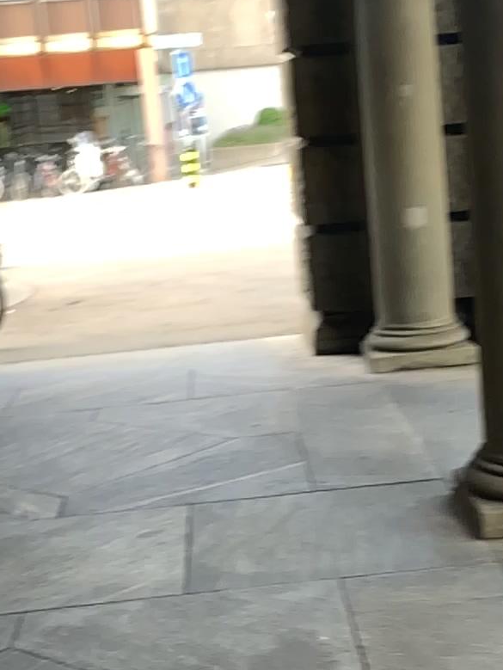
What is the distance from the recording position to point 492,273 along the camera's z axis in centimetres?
456

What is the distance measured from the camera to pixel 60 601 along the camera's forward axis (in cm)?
425

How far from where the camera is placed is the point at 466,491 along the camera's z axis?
4.59 meters

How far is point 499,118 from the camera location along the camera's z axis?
174 inches

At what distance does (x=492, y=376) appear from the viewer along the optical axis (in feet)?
15.2

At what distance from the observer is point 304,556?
14.6ft
